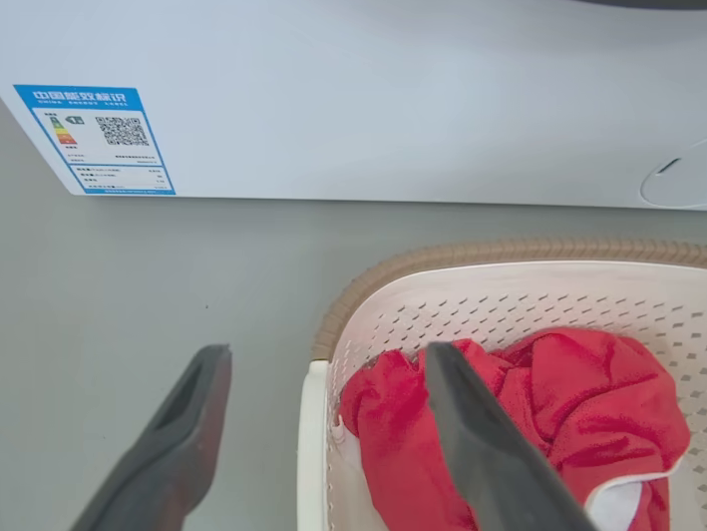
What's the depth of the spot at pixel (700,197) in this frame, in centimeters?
39.9
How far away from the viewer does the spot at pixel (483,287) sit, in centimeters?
29.4
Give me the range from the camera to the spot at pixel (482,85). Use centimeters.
28.5
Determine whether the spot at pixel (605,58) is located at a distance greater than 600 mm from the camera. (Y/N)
N.
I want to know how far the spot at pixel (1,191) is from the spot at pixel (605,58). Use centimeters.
45.4
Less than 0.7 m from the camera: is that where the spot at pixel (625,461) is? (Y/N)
Y.
